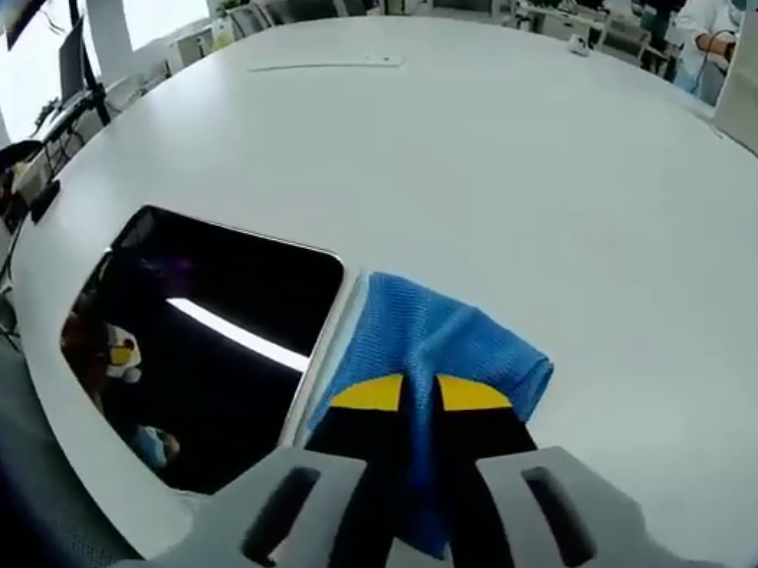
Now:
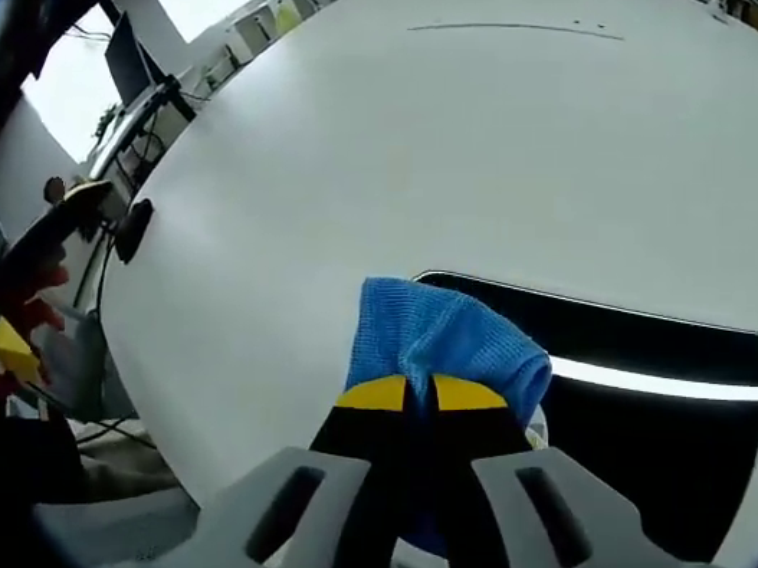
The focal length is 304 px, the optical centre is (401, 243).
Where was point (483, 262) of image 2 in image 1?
[169, 199]
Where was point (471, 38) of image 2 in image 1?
[276, 74]
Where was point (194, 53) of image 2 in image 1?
[136, 63]
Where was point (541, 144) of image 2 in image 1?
[242, 138]
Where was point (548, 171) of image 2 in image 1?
[231, 152]
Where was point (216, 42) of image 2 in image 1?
[158, 56]
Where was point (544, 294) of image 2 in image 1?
[180, 211]
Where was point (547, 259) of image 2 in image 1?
[195, 196]
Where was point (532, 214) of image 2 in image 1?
[205, 175]
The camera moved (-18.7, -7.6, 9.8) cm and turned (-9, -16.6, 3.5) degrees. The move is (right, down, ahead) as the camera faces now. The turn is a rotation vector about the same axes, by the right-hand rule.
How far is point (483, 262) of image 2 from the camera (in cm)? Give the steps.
Same point in image 1: (169, 199)
Lens distortion: too large to triangulate
Depth by eye ≈ 15.8 cm
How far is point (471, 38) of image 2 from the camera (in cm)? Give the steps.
Same point in image 1: (276, 74)
Lens distortion: too large to triangulate
Depth by eye ≈ 30.2 cm
